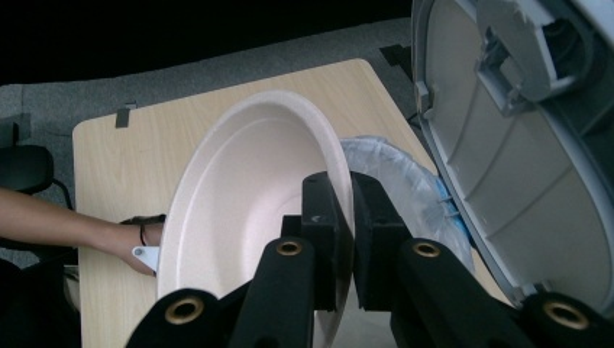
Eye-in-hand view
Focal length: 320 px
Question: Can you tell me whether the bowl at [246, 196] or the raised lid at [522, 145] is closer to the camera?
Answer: the raised lid

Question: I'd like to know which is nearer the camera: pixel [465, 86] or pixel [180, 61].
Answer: pixel [465, 86]

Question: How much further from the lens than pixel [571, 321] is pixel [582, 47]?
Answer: 3.1 cm

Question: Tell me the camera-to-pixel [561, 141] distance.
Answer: 9.9 cm

